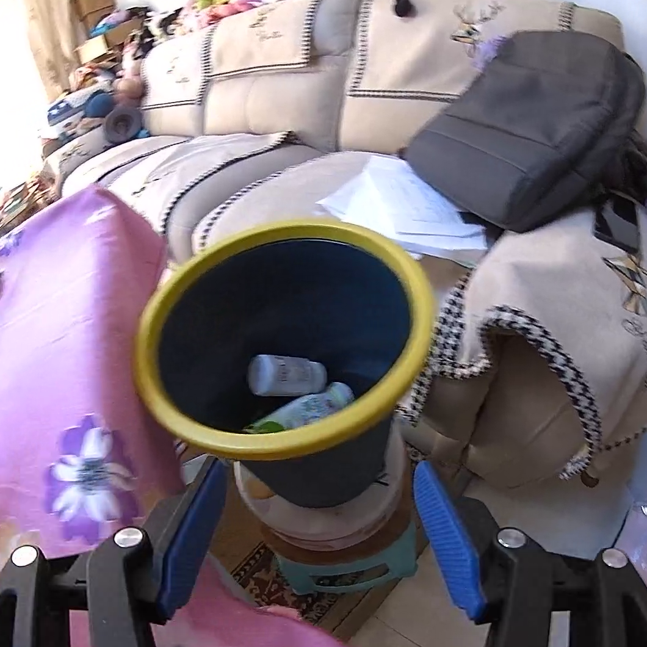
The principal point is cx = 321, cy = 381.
Report x, y, z in cm for the small white bottle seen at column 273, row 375, relative to the camera, with axes x forward, y left, z up.
=> (40.9, 5.0, -0.5)
